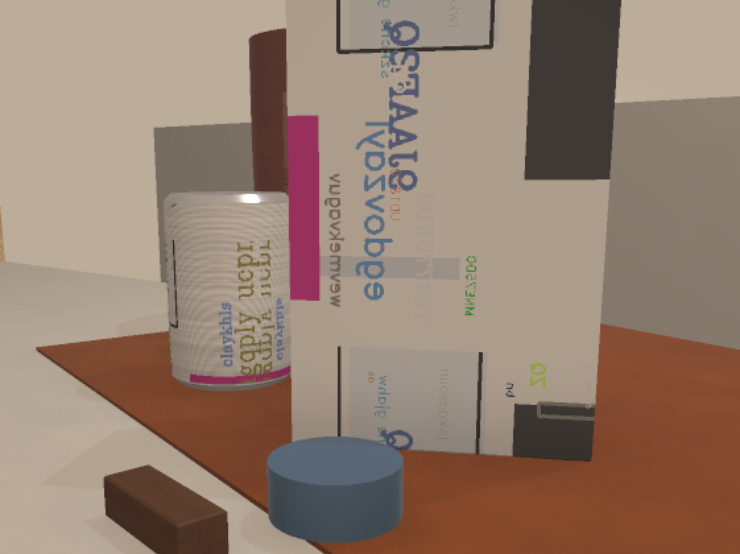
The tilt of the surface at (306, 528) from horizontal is 90 degrees.
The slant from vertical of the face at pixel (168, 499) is 90 degrees.
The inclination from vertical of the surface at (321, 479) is 88 degrees.
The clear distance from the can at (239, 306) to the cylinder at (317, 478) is 14.4 centimeters.
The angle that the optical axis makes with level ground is 8 degrees.
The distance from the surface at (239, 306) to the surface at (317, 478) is 18.7 centimeters.
